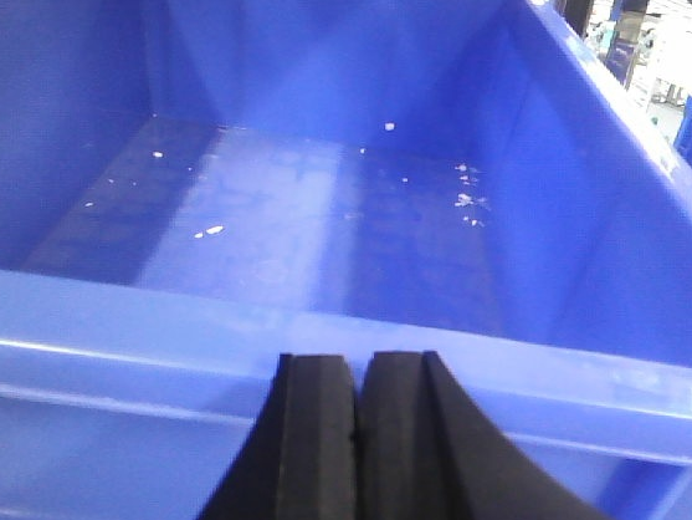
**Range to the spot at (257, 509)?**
7.6 cm

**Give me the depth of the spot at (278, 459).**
8.5 cm

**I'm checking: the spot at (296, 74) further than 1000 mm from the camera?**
no

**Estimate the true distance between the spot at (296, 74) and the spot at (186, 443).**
46.9 cm

